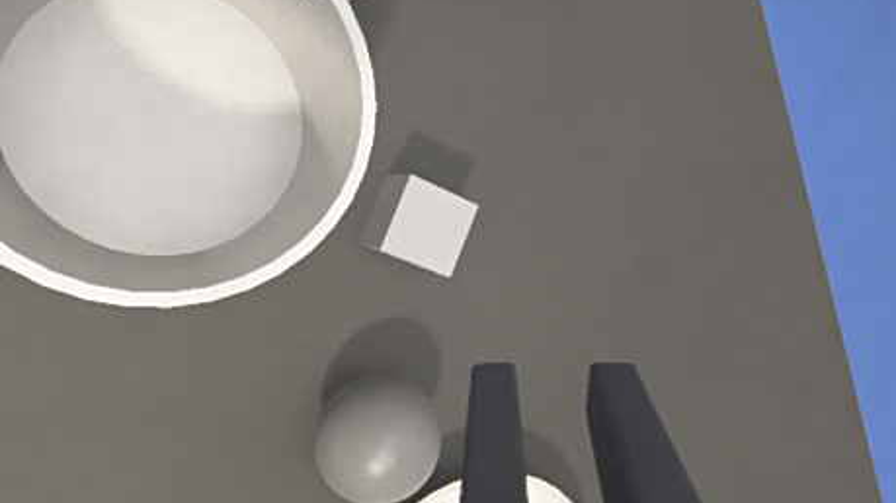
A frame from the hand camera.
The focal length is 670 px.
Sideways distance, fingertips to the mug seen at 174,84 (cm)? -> 10 centimetres left
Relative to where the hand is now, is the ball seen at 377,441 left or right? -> left
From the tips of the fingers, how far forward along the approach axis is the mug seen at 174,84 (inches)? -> 5 inches
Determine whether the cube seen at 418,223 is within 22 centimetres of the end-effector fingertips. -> yes
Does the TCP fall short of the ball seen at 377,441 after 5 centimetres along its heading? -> yes
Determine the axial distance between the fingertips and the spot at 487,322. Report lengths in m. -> 0.16 metres
